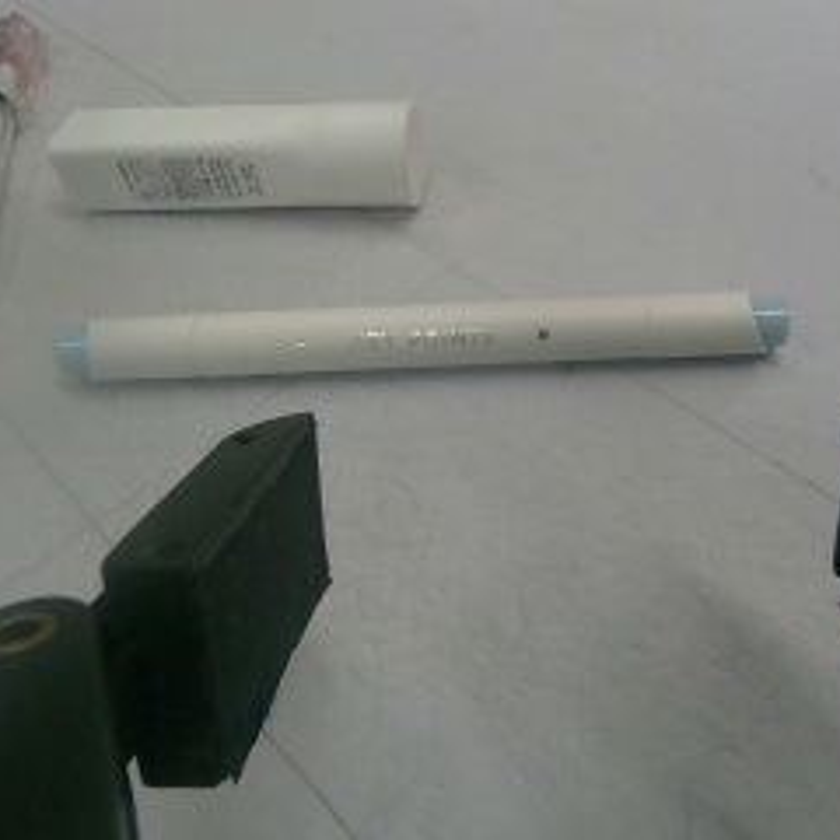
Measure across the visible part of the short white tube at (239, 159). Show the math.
True size ≈ 2.4 cm
Endpoints: (239, 107), (240, 209)
Size in the image = √((240 - 239)² + (209 - 107)²) = 102 px
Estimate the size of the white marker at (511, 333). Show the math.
True size ≈ 14.6 cm
Endpoints: (61, 352), (788, 322)
Size in the image = √((788 - 61)² + (352 - 322)²) = 728 px
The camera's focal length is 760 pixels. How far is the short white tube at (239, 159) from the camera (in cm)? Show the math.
Depth = focal length · true size / size in the image = 760 · 2.4 / 102 = 17.9 cm
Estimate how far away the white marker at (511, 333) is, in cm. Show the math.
Depth = focal length · true size / size in the image = 760 · 14.6 / 728 = 15.2 cm
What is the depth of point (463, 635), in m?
0.12
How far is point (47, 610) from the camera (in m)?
0.07
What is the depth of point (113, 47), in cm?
25.3
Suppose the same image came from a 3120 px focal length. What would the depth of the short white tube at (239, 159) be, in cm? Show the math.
Depth = focal length · true size / size in the image = 3120 · 2.4 / 102 = 73.4 cm
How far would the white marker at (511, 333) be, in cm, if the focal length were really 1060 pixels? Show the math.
Depth = focal length · true size / size in the image = 1060 · 14.6 / 728 = 21.3 cm
